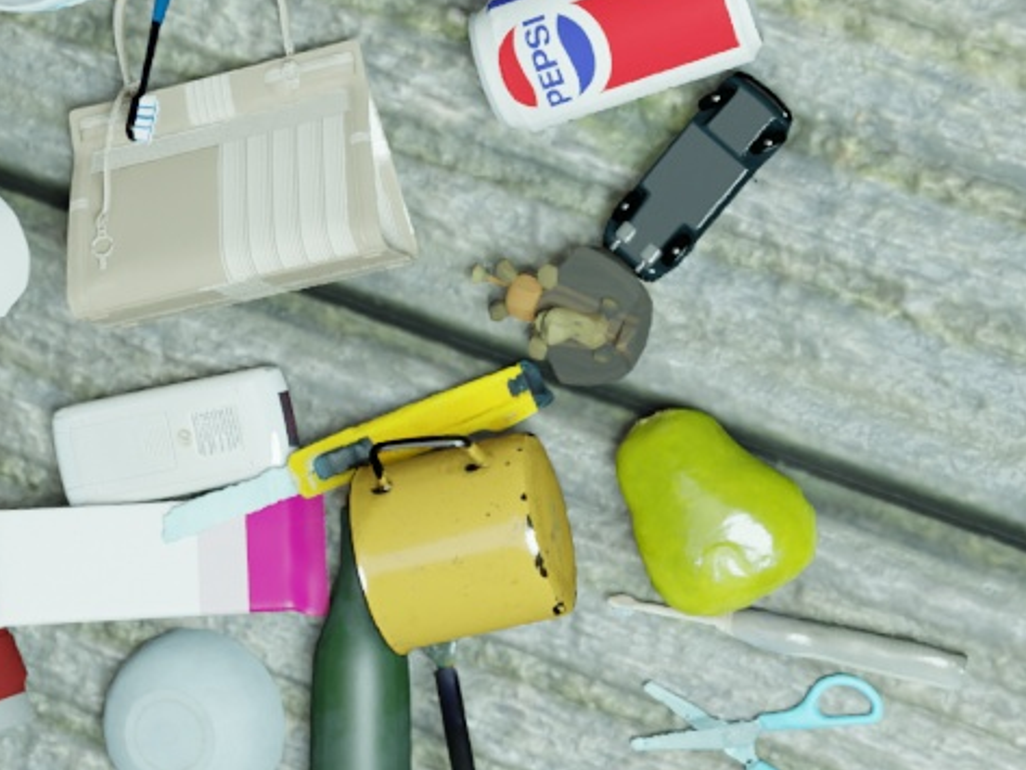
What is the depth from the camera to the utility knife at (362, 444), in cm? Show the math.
Edge pixels: (162, 523), (547, 384)
Physical size parallel to the image plane ≈ 21.7 cm
Size in pixels = √((547 − 162)² + (523 − 384)²) = 409 px
Focal length ≈ 1990 px
Depth = focal length × physical size ÷ size in pixels = 1990 × 21.7 ÷ 409 = 105.6 cm
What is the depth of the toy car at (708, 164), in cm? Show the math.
Edge pixels: (769, 89), (620, 261)
Physical size parallel to the image plane ≈ 11.4 cm
Size in pixels = √((769 − 620)² + (261 − 89)²) = 228 px
Depth = focal length × physical size ÷ size in pixels = 1990 × 11.4 ÷ 228 = 99.5 cm
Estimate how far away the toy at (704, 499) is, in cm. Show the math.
Edge pixels: (705, 412), (705, 617)
Physical size parallel to the image plane ≈ 10.3 cm
Size in pixels = 617 − 412 = 205 px
Depth = focal length × physical size ÷ size in pixels = 1990 × 10.3 ÷ 205 = 100.0 cm
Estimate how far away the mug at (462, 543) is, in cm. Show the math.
Edge pixels: (354, 560), (567, 510)
Physical size parallel to the image plane ≈ 11.1 cm
Size in pixels = √((567 − 354)² + (560 − 510)²) = 219 px
Depth = focal length × physical size ÷ size in pixels = 1990 × 11.1 ÷ 219 = 100.9 cm
